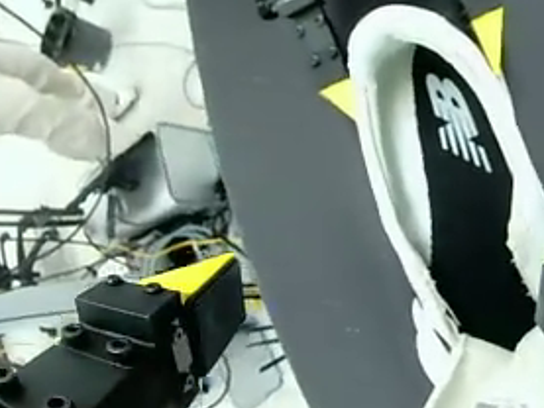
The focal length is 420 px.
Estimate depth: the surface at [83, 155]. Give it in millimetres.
1329 millimetres.
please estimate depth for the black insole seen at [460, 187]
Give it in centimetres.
21.2 centimetres.
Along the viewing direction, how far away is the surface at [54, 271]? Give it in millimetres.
2048 millimetres.
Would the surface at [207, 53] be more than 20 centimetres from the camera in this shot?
Yes.
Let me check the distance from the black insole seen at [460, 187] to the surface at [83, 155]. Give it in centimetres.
135.7 centimetres.
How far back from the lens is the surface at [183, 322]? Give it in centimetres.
9.4 centimetres.
